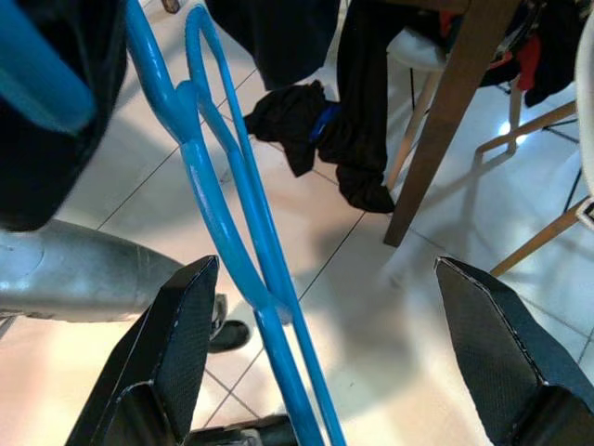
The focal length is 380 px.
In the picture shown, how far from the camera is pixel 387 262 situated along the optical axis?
0.910 m

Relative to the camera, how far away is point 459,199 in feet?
3.167

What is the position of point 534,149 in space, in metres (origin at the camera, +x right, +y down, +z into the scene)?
(0.626, -0.187, 1.010)

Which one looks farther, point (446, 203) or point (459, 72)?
point (446, 203)

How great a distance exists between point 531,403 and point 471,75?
451mm

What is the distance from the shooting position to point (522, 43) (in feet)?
2.024

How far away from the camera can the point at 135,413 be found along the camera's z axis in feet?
0.221

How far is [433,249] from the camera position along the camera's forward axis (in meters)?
0.913

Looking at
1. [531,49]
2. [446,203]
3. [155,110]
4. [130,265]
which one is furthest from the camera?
[446,203]

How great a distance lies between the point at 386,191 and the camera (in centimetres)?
94.6

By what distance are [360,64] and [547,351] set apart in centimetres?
79.8

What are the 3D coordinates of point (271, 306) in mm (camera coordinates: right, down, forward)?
(-11, 32, 138)

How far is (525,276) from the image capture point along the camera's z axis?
2.822ft

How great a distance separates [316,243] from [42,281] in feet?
2.258

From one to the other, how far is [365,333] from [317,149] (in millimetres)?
501

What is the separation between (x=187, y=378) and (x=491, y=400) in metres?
0.067

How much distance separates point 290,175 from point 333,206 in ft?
0.526

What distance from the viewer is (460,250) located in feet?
2.957

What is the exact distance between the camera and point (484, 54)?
410mm

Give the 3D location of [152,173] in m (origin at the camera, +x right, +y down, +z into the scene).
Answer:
(-0.427, -0.131, 1.079)

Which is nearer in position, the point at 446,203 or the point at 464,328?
the point at 464,328

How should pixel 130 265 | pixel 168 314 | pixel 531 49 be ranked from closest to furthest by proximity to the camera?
pixel 168 314 → pixel 130 265 → pixel 531 49
